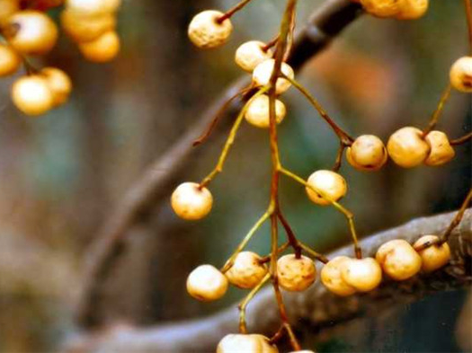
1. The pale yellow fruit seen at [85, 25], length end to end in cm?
about 1.4 centimetres
